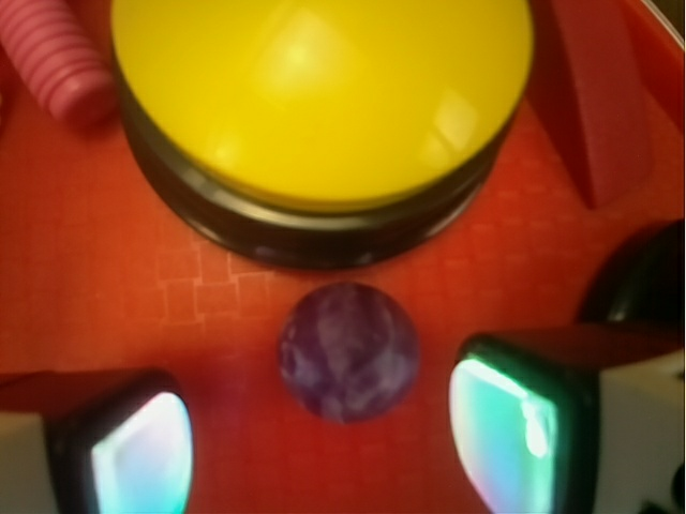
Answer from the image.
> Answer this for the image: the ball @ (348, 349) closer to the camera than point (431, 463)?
Yes.
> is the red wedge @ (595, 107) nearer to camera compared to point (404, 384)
No.
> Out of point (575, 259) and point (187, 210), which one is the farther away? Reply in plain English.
Point (575, 259) is farther.
